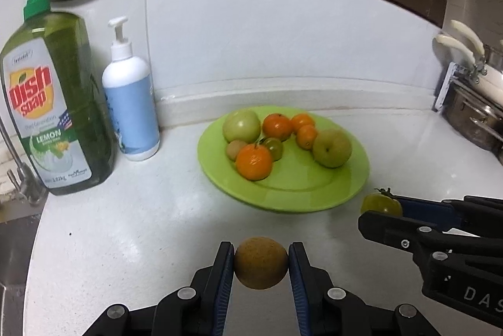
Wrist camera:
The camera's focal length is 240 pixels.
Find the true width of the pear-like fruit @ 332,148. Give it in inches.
Approximately 2.0 in.
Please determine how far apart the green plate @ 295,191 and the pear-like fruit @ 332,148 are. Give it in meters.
Around 0.070 m, point to point.
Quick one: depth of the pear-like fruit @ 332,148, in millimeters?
Its depth is about 271 mm.
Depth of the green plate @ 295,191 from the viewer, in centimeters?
I'd estimate 25.6 cm.
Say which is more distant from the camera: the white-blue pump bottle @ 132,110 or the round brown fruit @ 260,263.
I think the white-blue pump bottle.
